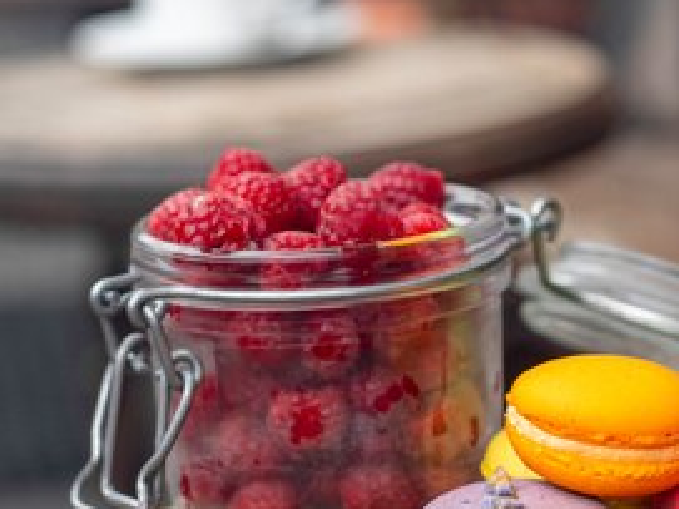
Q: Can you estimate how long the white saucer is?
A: 14.2 centimeters
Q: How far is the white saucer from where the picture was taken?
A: 157.1 centimeters
